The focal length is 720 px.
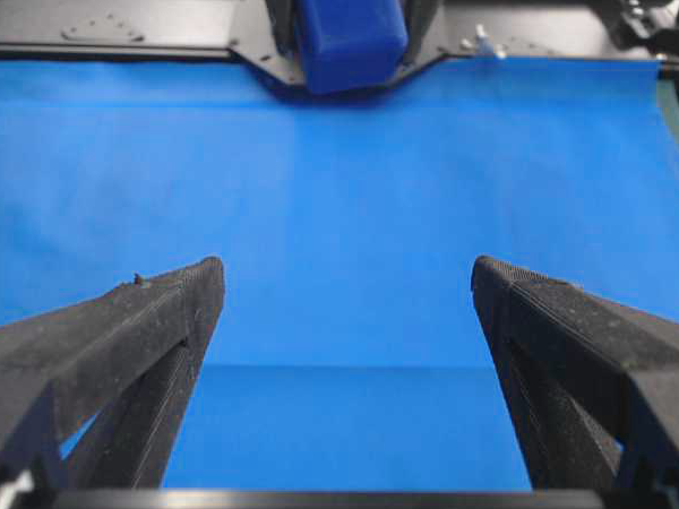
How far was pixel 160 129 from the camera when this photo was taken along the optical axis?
0.592 meters

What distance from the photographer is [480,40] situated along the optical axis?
2.133ft

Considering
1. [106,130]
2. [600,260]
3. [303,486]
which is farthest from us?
[106,130]

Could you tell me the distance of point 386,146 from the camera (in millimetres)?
588

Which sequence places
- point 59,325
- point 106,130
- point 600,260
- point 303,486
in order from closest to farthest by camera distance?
point 59,325
point 303,486
point 600,260
point 106,130

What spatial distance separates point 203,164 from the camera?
22.30 inches

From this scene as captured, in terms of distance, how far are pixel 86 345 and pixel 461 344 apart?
1.245ft

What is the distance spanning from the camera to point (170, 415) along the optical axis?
0.446ft

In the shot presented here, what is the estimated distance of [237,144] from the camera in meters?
0.583

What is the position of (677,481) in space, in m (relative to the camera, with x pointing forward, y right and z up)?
(0.084, 0.040, -0.027)

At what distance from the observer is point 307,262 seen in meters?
0.504

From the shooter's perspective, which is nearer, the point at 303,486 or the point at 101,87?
the point at 303,486

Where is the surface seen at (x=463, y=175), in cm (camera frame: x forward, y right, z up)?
(56.9, 9.8, 6.2)

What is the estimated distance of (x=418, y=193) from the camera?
0.553 m

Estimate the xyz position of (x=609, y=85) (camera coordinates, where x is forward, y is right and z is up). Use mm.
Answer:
(642, 241, 151)

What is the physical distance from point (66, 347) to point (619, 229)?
1.640ft

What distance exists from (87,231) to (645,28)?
1.874 ft

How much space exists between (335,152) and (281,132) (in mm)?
50

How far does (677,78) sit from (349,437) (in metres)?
0.475

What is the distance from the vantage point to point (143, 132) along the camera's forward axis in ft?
1.934

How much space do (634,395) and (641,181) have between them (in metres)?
0.529

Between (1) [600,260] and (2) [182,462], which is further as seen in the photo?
(1) [600,260]

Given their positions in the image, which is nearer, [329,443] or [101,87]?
[329,443]
